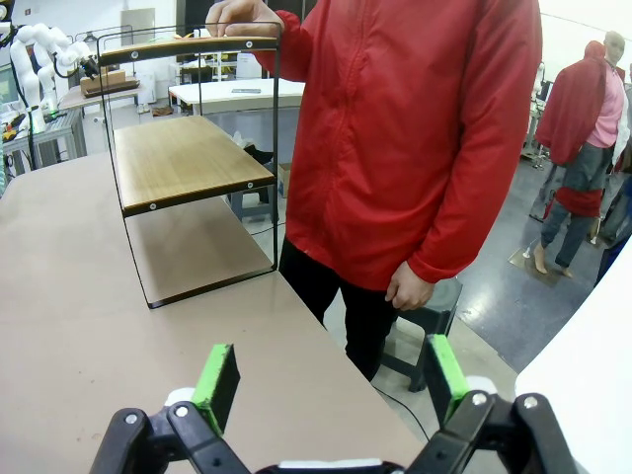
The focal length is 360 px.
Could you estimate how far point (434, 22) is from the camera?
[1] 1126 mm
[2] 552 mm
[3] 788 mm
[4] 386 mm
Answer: 4
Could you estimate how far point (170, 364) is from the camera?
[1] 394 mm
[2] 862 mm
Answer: 1
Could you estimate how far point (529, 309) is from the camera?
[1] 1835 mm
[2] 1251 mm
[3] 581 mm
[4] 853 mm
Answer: 1
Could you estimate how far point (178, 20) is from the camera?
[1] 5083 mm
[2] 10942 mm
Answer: 1
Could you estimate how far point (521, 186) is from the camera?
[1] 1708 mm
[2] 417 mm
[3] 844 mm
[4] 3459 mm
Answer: 4
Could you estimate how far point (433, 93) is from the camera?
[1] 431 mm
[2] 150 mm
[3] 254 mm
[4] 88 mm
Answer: 1
